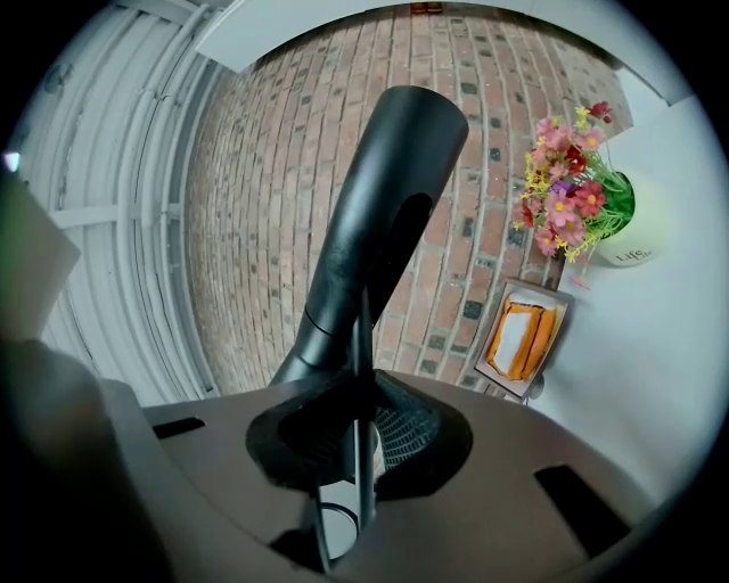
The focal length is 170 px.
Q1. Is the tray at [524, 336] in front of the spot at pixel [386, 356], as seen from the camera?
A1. Yep.

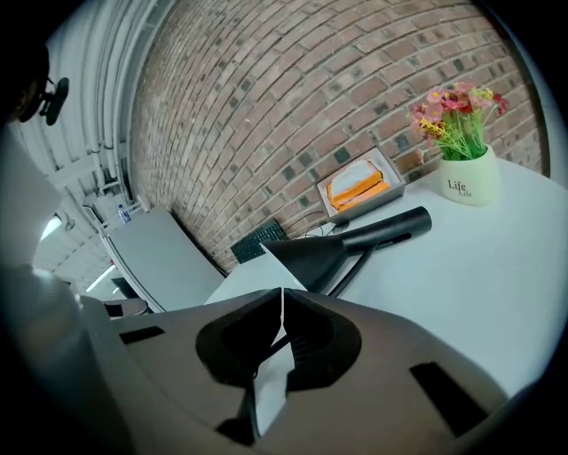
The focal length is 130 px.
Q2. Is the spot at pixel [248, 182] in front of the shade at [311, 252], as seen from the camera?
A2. Nope.

